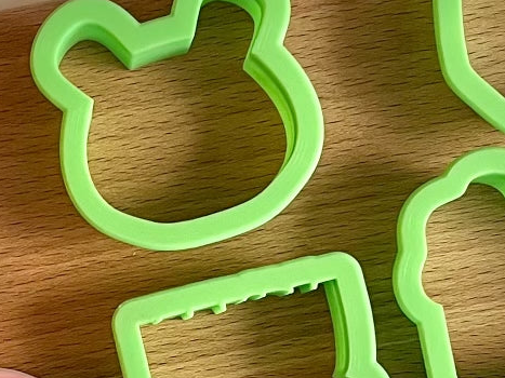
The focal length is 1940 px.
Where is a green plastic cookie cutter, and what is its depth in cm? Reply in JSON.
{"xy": [173, 43], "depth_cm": 52.5}
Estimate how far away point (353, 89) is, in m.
0.541
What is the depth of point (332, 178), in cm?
54.1
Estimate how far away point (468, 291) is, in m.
0.542
